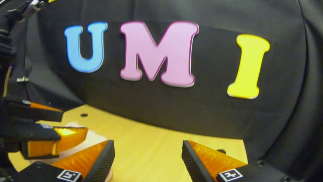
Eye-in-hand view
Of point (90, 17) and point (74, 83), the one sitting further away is point (74, 83).
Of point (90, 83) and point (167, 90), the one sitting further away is point (90, 83).
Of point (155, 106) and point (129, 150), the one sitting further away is point (155, 106).
